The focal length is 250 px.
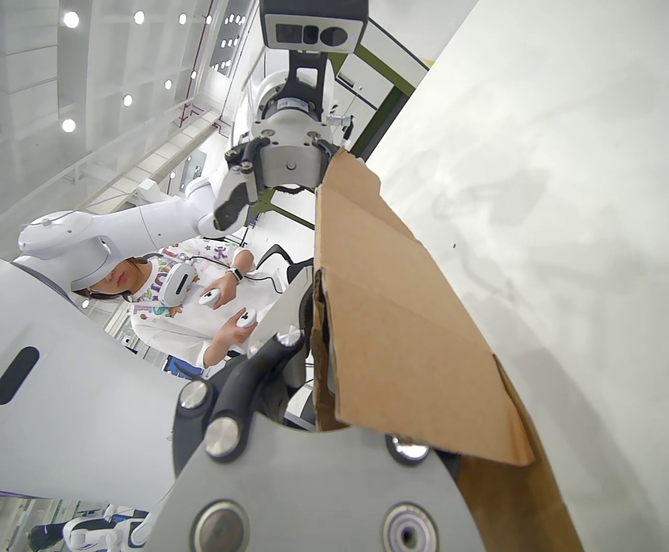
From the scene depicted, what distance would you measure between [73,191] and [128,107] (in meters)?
1.808

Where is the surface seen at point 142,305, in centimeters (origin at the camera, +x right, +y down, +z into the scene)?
(-60.5, 14.4, 78.2)

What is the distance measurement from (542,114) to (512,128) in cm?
2.9

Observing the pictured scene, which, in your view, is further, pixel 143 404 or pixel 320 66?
pixel 143 404

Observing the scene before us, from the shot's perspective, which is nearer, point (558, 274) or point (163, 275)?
point (558, 274)

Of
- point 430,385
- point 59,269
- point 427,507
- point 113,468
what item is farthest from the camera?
point 59,269

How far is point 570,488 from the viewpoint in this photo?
0.124 metres

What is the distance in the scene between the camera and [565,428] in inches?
5.49

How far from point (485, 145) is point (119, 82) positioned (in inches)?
235.36

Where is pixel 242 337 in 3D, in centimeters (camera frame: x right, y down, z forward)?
(-29.0, 25.6, 82.2)

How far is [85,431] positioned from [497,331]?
19.81 inches

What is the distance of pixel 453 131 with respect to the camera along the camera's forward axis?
338 millimetres

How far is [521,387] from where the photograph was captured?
0.172 metres

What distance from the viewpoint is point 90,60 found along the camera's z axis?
3322 millimetres

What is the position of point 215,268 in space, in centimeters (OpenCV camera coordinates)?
(-41.6, 3.0, 90.0)

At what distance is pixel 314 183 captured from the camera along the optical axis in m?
0.223

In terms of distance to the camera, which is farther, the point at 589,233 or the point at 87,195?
the point at 87,195

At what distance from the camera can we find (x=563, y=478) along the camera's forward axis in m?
0.130

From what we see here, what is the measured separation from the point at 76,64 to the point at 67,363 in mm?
5396

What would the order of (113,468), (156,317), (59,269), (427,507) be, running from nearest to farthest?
(427,507)
(113,468)
(59,269)
(156,317)

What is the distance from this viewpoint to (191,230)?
503 mm

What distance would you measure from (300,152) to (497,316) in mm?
215

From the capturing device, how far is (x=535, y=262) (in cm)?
19.4
